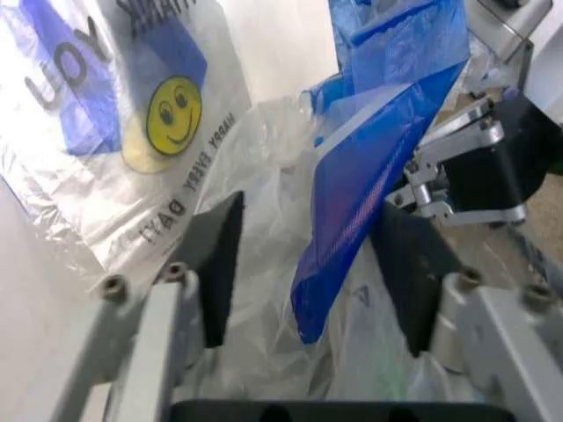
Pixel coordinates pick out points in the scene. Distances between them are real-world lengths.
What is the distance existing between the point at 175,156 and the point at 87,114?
0.09 m

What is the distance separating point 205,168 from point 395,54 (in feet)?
0.91

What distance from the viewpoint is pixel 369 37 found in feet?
0.50

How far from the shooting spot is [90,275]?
12.15 inches

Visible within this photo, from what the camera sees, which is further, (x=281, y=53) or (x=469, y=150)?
(x=281, y=53)

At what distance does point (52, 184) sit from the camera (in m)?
0.28

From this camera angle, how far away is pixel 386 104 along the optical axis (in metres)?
0.13

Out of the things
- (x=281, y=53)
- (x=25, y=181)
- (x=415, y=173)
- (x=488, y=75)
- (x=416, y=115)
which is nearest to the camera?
(x=416, y=115)

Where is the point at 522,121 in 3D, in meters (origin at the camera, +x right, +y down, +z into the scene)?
(0.116, -0.033, 0.136)

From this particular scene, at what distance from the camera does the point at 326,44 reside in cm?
70.4

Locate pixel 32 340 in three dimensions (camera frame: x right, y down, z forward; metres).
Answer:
(-0.269, 0.102, 0.306)

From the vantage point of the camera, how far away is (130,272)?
31.6 centimetres

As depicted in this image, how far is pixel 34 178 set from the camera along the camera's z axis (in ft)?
0.91

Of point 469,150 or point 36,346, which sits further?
point 36,346

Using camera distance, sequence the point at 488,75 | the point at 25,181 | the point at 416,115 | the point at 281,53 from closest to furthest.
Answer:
the point at 416,115 < the point at 25,181 < the point at 281,53 < the point at 488,75

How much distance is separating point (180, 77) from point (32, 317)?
0.846ft

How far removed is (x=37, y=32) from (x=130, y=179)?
125 mm

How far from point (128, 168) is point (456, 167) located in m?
0.29

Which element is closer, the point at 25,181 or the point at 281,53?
the point at 25,181

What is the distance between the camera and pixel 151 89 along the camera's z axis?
30.8 cm

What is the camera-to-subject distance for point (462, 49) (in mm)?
121

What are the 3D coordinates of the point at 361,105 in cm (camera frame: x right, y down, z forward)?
(4.1, -4.1, 14.3)

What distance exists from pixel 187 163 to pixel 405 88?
272mm
